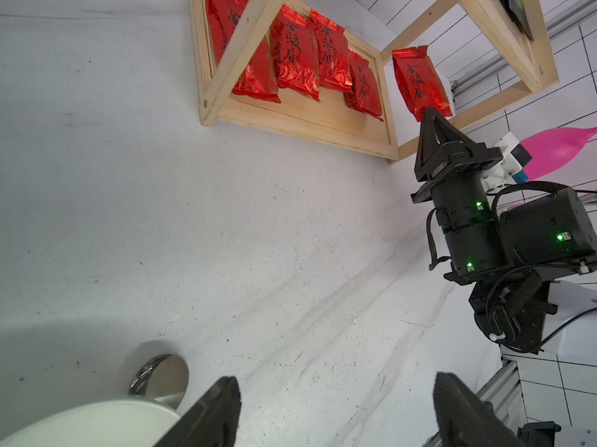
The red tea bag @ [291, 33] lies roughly 323 mm from the fingertips.
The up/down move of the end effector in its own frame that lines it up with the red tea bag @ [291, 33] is 143 mm up.
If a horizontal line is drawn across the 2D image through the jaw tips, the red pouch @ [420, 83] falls above it.
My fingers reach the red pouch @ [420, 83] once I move 115 mm right, 98 mm up and 316 mm forward.
